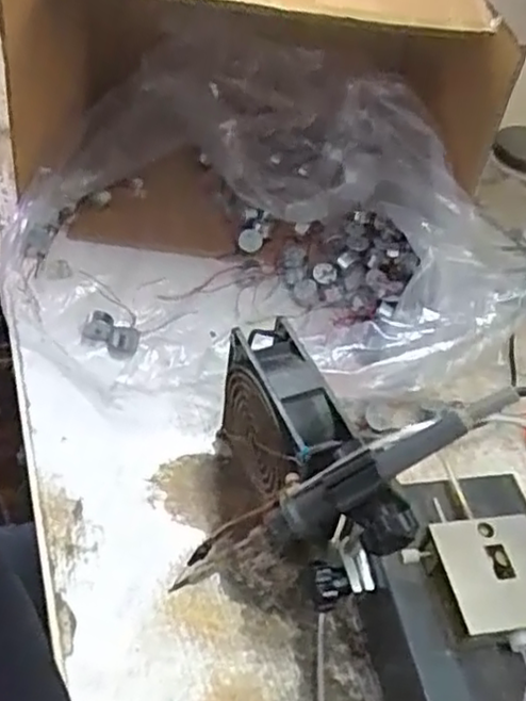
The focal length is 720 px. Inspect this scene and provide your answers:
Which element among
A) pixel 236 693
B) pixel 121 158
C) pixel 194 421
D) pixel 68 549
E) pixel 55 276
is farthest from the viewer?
pixel 121 158

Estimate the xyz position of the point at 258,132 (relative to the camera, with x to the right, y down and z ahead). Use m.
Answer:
(-0.006, -0.253, 0.824)

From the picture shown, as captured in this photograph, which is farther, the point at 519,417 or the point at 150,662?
the point at 519,417

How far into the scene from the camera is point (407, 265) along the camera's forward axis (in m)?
0.69

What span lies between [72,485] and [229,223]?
336 mm

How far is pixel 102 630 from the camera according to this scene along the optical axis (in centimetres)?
46.4

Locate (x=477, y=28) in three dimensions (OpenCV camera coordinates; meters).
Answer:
(0.163, -0.245, 0.542)

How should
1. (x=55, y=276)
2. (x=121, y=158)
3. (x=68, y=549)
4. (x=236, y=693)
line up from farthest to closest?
(x=121, y=158), (x=55, y=276), (x=68, y=549), (x=236, y=693)

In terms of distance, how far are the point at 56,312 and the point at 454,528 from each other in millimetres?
387

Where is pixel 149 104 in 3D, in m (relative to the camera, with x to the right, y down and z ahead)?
(-0.131, -0.283, 0.816)

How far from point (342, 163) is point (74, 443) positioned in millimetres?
403

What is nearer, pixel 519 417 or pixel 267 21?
pixel 519 417

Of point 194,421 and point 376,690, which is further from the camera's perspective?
point 194,421

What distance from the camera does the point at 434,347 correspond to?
1.876ft

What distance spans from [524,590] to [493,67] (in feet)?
1.31

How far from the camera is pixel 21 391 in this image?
58.1 cm

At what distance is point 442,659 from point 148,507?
8.80 inches

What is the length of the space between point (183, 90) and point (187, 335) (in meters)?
0.34

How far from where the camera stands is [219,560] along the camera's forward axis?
1.346 ft

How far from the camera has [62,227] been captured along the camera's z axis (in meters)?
0.72

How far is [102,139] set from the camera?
783 millimetres

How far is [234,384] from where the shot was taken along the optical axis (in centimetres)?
51.1

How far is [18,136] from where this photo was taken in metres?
0.64
